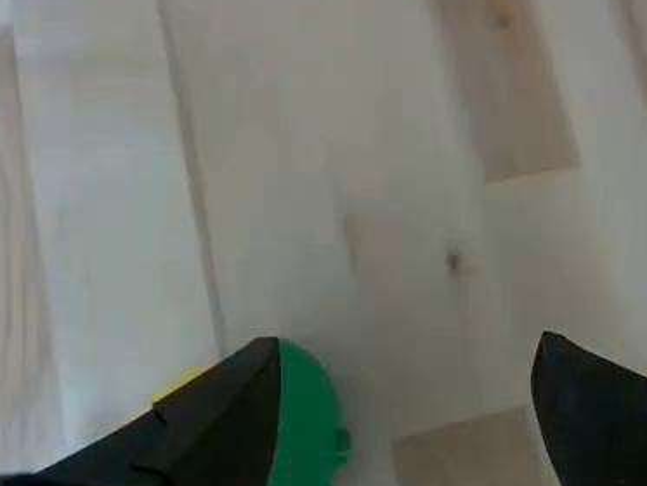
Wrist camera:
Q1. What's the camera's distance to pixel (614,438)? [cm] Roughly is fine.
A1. 7 cm

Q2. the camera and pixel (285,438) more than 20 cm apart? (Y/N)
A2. N

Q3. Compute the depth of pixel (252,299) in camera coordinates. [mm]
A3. 169 mm

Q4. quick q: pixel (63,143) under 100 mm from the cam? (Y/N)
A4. N

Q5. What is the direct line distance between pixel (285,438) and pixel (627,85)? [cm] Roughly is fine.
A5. 18 cm

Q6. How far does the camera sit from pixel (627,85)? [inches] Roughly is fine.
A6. 8 in

